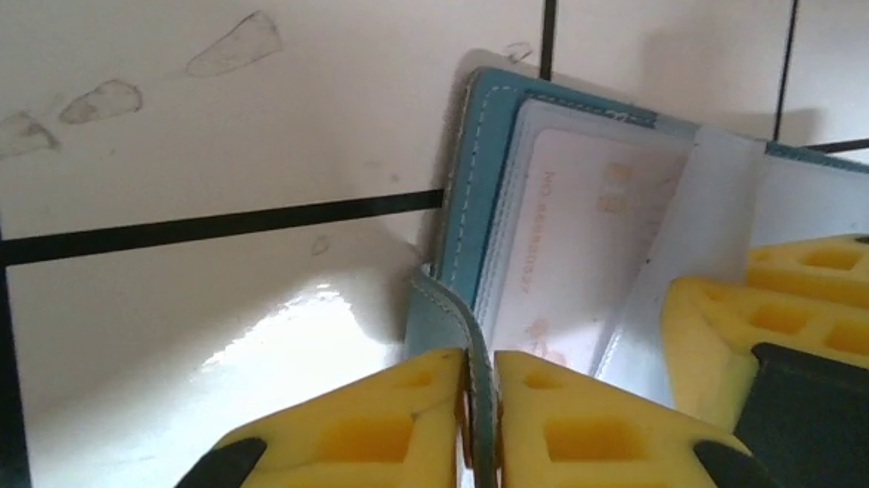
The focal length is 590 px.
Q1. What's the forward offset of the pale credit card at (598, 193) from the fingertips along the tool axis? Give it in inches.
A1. 2.0

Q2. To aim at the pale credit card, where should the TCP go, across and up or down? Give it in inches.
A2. 1.1 to the right, 0.2 up

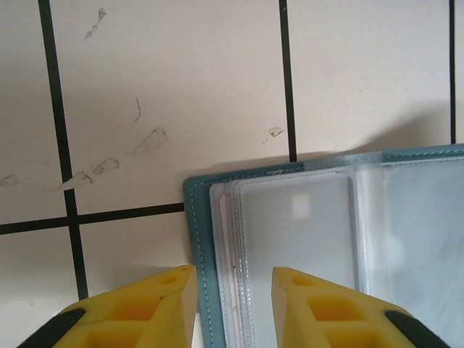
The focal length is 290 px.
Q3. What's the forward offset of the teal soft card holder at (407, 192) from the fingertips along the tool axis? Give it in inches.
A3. 2.1

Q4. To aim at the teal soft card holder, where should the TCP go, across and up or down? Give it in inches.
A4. 3.3 to the right, 0.1 up

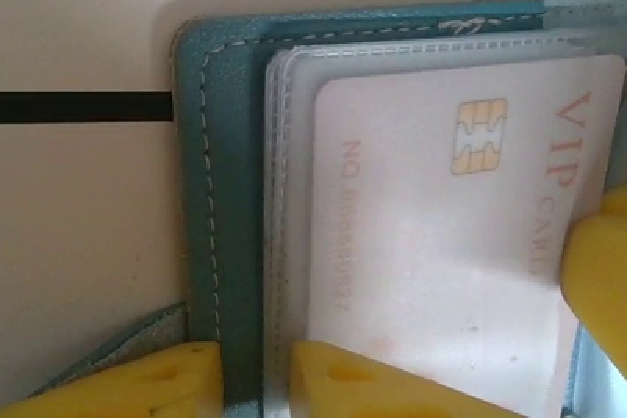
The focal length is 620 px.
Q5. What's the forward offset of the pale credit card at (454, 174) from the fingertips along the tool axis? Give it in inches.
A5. 0.5

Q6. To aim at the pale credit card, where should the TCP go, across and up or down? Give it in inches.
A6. 1.2 to the right, 1.0 up

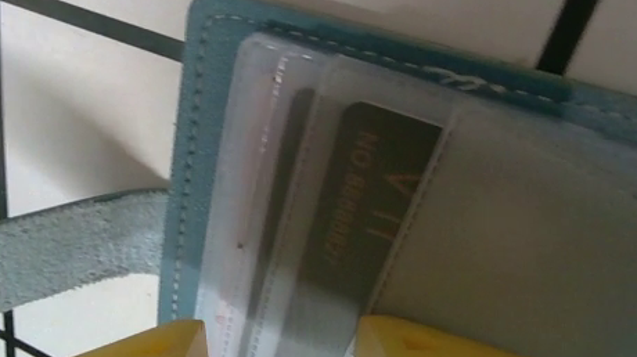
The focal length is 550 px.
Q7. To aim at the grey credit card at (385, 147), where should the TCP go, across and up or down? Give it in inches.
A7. 0.6 to the right, 1.5 up

